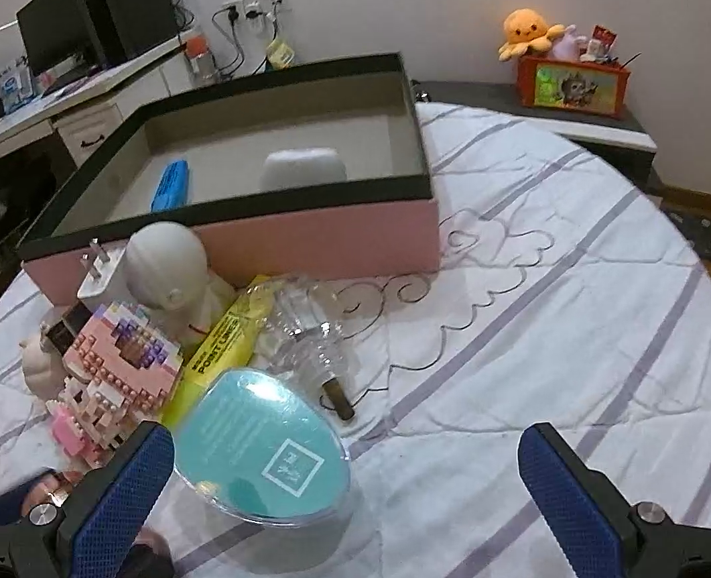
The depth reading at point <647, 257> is 7.9 inches.
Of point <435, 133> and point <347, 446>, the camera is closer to point <347, 446>.
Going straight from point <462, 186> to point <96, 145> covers 48.1 inches.
